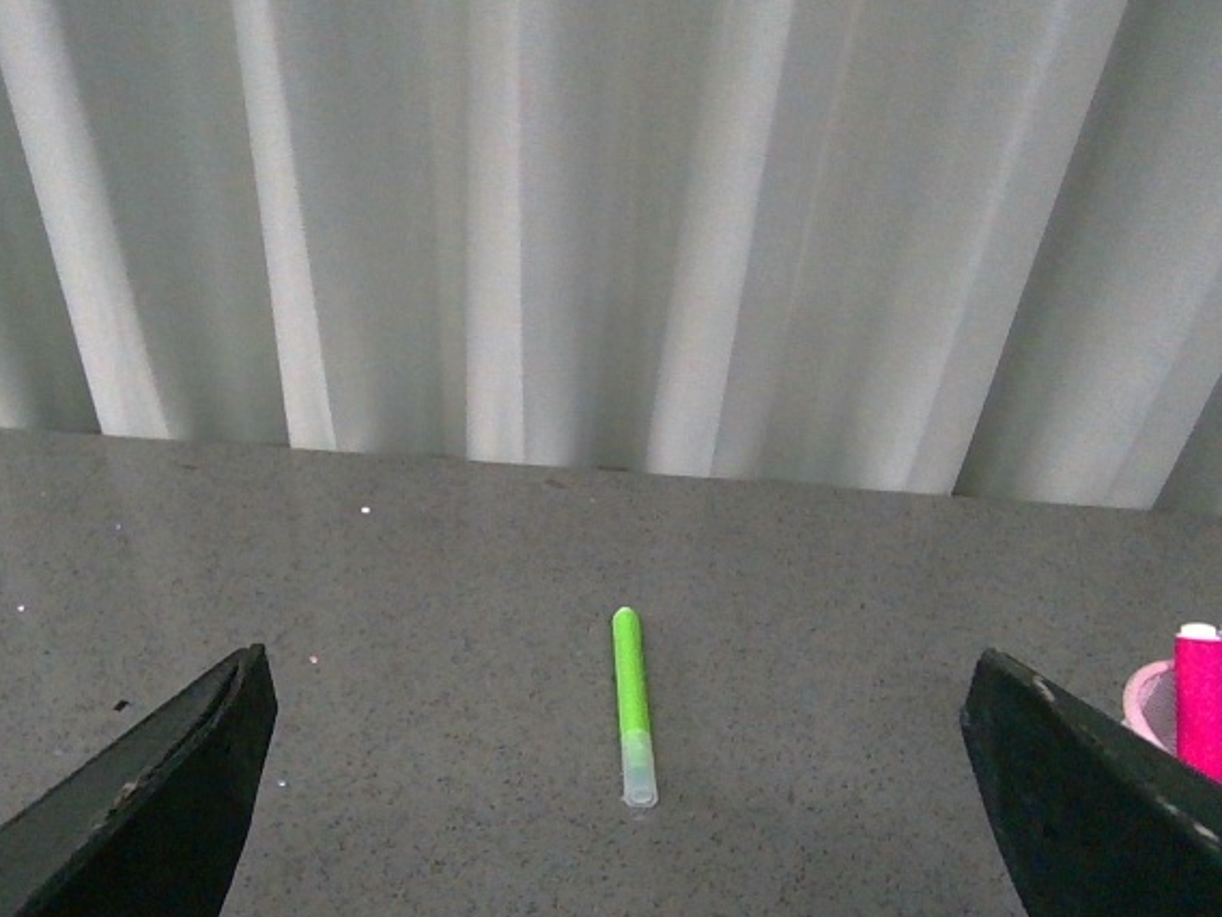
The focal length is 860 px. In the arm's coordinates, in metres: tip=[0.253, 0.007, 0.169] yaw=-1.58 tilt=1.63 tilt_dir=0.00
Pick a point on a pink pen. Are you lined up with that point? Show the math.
Pink pen: pixel (1195, 646)
Where the gripper would land, going straight down: below the image
Offset right in the image ≈ 0.272 m
Offset up in the image ≈ 0.210 m
Image right, in the arm's axes = (cos(yaw), sin(yaw)) = (cos(-1.58), sin(-1.58)) = (-0.009, -1.000)
Image up, in the arm's axes = (-sin(yaw), cos(yaw)) = (1.000, -0.009)
Move = offset right × image right + offset up × image up = 0.272 × (-0.009, -1.000) + 0.210 × (1.000, -0.009) = (0.208, -0.274) m
Target = tip + move = (0.253, 0.007) + (0.208, -0.274) = (0.461, -0.267) m
Distance to move = √(0.208² + (-0.274)²) = 0.344 m
Lined up (within 0.02 m)? 0.344 ≥ 0.02, so no
